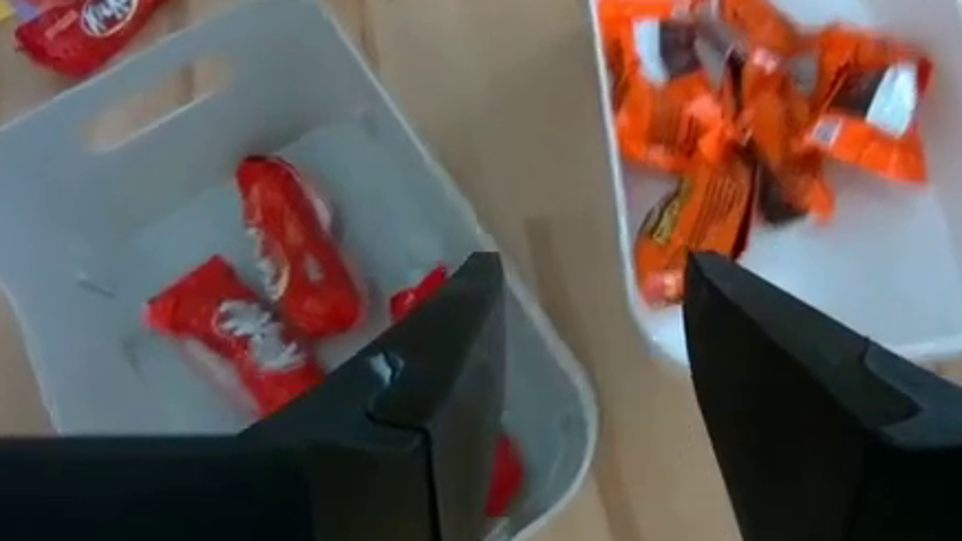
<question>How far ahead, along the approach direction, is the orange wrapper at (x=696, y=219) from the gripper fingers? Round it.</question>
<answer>Along where the gripper points, the separation between its tips and the orange wrapper at (x=696, y=219) is 0.14 m.</answer>
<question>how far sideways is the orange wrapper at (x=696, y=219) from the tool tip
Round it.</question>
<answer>Lining my fingers up with the orange wrapper at (x=696, y=219) takes a sideways move of 0.04 m right.</answer>
